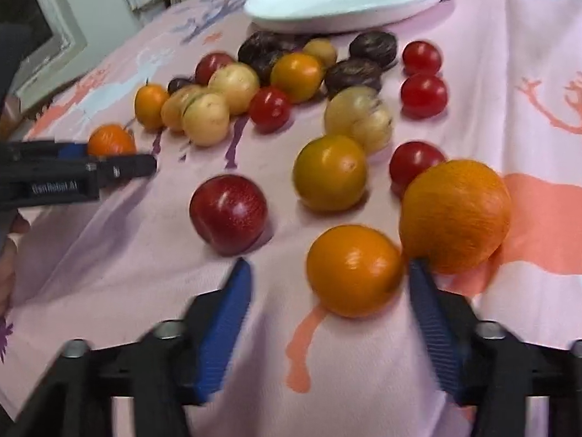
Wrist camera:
- If we keep only the pixel columns to the right of the large round orange near [352, 266]'s center, is the larger orange near [456, 206]'s center kept?
- Yes.
- If we want the larger orange near [456, 206] and the large round orange near [352, 266] less likely to touch, which way should the large round orange near [352, 266] be nudged sideways in the picture, right or left?
- Left.
